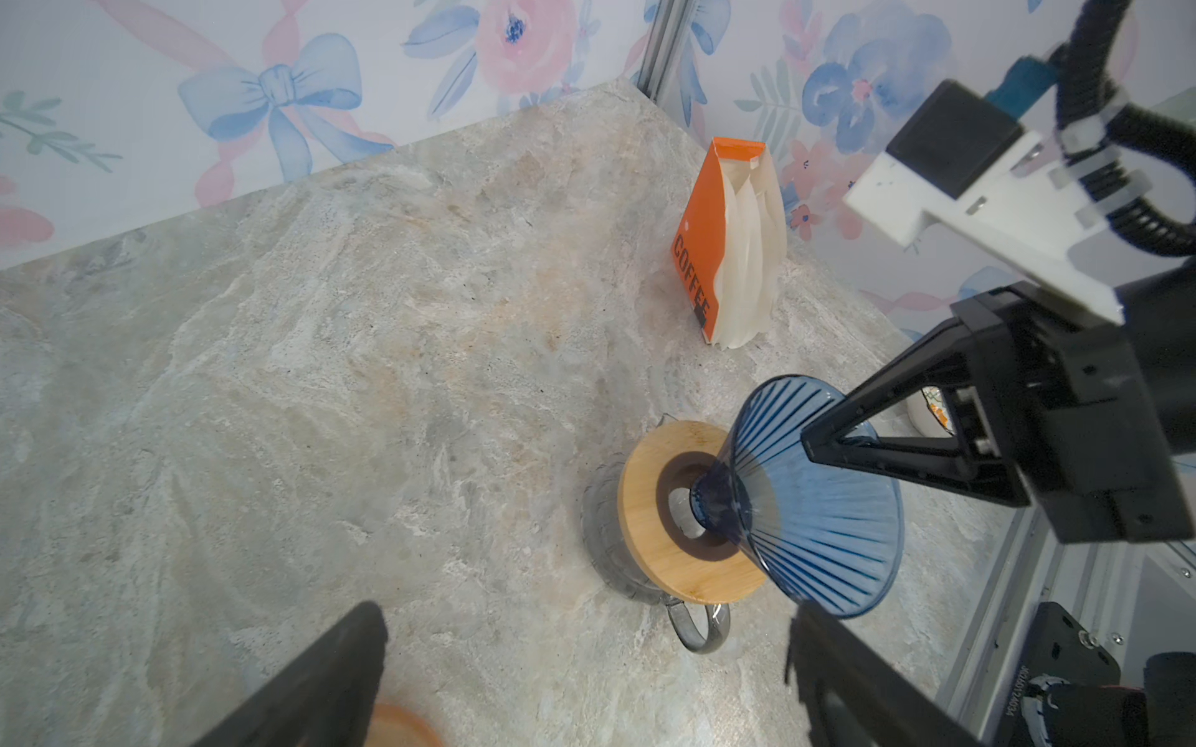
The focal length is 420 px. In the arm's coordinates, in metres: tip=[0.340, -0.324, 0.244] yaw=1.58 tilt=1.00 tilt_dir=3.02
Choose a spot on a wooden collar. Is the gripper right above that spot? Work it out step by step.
Wooden collar: at (653, 517)
Spot straight below the gripper: (519, 635)
Gap right in the image: about 0.065 m
Gap up in the image: about 0.053 m
Image right, in the arm's axes = (cos(yaw), sin(yaw)) = (cos(1.58), sin(1.58)) = (-0.009, 1.000)
Image up, in the arm's axes = (-sin(yaw), cos(yaw)) = (-1.000, -0.009)
Move = gap right * image right + gap up * image up = 0.065 * (-0.009, 1.000) + 0.053 * (-1.000, -0.009) = (-0.054, 0.065) m
Goal = tip + move = (0.340, -0.324) + (-0.054, 0.065) = (0.286, -0.259) m
Length of the move = sqrt((-0.054)^2 + 0.065^2) = 0.085 m
Lined up (within 0.02 m)? 0.085 >= 0.02, so no
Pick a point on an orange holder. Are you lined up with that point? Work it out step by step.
Orange holder: at (699, 253)
Spot straight below the gripper: (519, 635)
Gap right in the image: about 0.156 m
Gap up in the image: about 0.317 m
Image right, in the arm's axes = (cos(yaw), sin(yaw)) = (cos(1.58), sin(1.58)) = (-0.009, 1.000)
Image up, in the arm's axes = (-sin(yaw), cos(yaw)) = (-1.000, -0.009)
Move = gap right * image right + gap up * image up = 0.156 * (-0.009, 1.000) + 0.317 * (-1.000, -0.009) = (-0.318, 0.153) m
Goal = tip + move = (0.340, -0.324) + (-0.318, 0.153) = (0.022, -0.171) m
Length of the move = sqrt((-0.318)^2 + 0.153^2) = 0.353 m
Lined up (within 0.02 m)? 0.353 >= 0.02, so no
